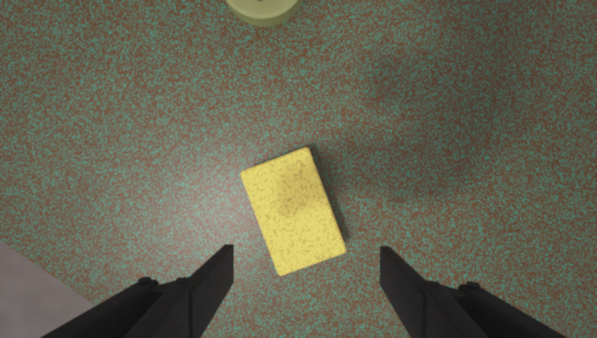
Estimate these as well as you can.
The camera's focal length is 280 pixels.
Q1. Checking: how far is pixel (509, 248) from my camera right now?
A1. 30.0 cm

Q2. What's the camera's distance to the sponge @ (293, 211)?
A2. 27.2 cm

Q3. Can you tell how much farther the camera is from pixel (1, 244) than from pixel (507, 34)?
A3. 35.9 cm

